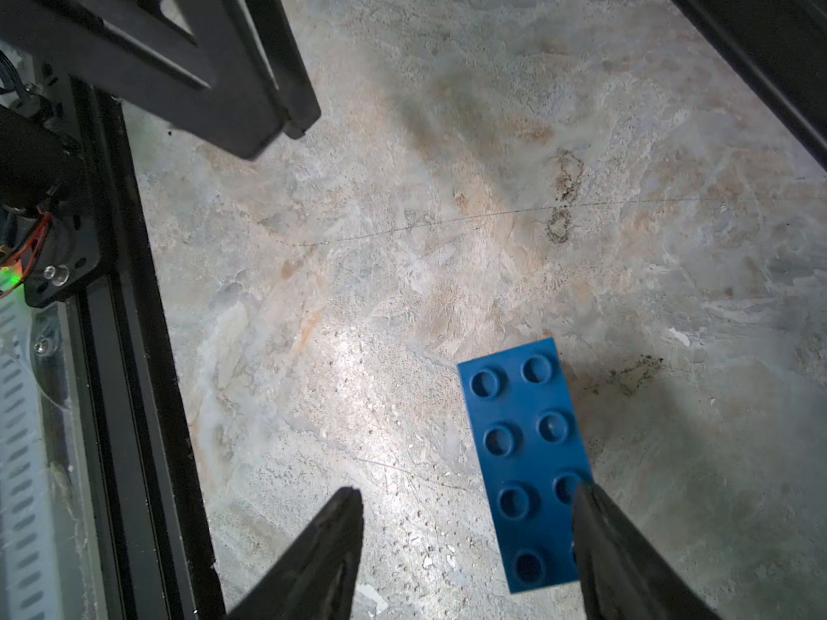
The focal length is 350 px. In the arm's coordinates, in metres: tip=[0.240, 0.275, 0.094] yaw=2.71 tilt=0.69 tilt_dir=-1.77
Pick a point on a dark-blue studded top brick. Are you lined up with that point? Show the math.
Dark-blue studded top brick: at (518, 401)
Where the gripper would land if it went straight down: (492, 448)
Offset right in the image ≈ 0.015 m
Offset up in the image ≈ 0.025 m
Image right, in the arm's axes = (cos(yaw), sin(yaw)) = (cos(2.71), sin(2.71)) = (-0.908, 0.418)
Image up, in the arm's axes = (-sin(yaw), cos(yaw)) = (-0.418, -0.908)
Move = offset right × image right + offset up × image up = 0.015 × (-0.908, 0.418) + 0.025 × (-0.418, -0.908) = (-0.024, -0.016) m
New position = tip + move = (0.240, 0.275) + (-0.024, -0.016) = (0.216, 0.259) m
Distance to move = √((-0.024)² + (-0.016)²) = 0.029 m
Lined up (within 0.02 m)? 0.029 ≥ 0.02, so no
